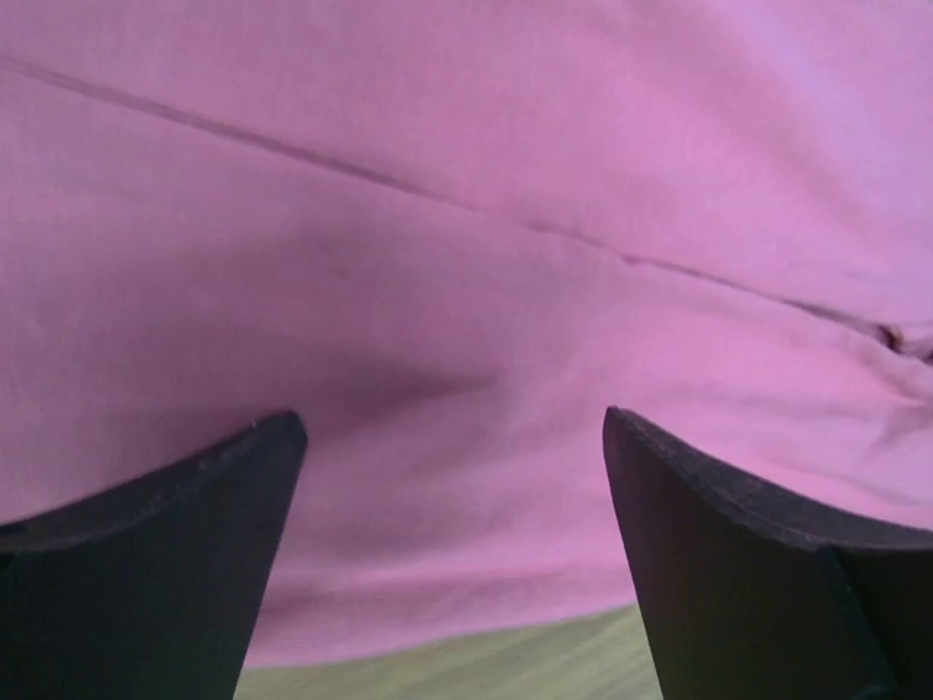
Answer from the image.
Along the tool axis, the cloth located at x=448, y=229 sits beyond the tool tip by 4 centimetres.
